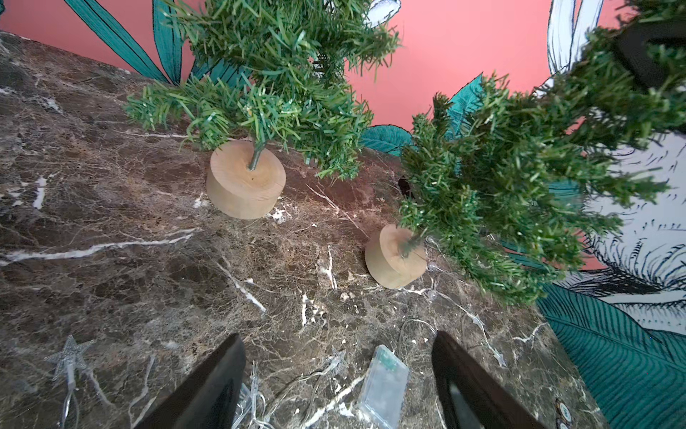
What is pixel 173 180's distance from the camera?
0.338 metres

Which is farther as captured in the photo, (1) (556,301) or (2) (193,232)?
(1) (556,301)

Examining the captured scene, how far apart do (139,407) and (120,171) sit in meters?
0.253

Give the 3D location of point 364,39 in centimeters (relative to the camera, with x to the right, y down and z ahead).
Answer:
(2.1, -11.9, 18.1)

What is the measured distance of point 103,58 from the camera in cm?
40.0

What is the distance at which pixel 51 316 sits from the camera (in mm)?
214

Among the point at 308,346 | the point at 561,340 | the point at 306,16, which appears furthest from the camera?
the point at 561,340

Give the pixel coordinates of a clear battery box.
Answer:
(383, 383)

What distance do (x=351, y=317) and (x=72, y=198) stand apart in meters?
0.368

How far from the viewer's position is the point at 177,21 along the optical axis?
0.169 meters

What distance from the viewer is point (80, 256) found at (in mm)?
246

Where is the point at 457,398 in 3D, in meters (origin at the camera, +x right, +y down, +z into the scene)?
(0.040, 0.059, 0.080)

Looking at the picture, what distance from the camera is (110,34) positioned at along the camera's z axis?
37.9 centimetres

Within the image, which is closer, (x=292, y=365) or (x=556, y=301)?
(x=292, y=365)

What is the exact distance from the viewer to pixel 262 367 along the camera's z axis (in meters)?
0.271

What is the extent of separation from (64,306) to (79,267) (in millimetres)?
36

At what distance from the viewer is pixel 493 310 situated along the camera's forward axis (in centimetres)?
53.9

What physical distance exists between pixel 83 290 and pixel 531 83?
973mm
